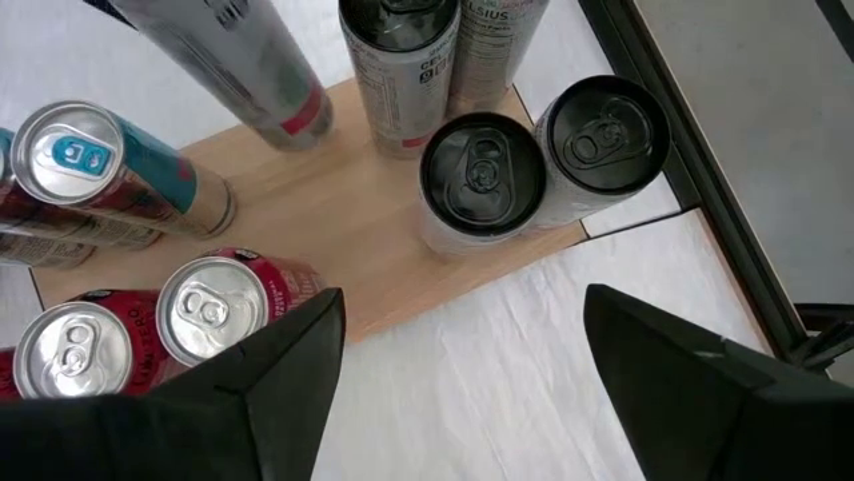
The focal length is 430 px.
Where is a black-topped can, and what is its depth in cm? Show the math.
Location: (482, 185)
Edge pixels: (419, 183), (545, 183)
Size in the image = 545 - 419 = 126 px
True size ≈ 5.3 cm
Distance from the camera = focal length * true size / size in the image = 430 * 5.3 / 126 = 18.1 cm
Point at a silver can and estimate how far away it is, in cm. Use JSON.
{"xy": [227, 39], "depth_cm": 18.4}
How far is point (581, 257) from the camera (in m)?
0.38
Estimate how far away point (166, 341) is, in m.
0.20
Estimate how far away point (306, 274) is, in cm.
28.5
